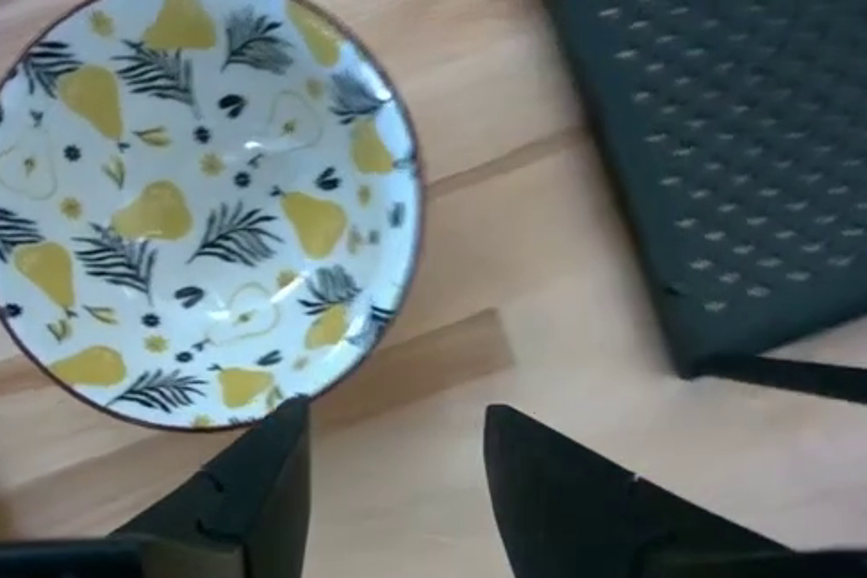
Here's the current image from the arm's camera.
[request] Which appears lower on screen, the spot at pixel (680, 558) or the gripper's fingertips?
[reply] The spot at pixel (680, 558).
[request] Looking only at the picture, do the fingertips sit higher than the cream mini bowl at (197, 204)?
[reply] No.
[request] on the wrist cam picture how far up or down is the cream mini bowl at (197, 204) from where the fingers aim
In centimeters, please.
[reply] 2.8 cm up.
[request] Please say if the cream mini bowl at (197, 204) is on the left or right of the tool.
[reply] Left.
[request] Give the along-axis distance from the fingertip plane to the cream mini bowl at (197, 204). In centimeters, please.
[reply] Approx. 10.0 cm.
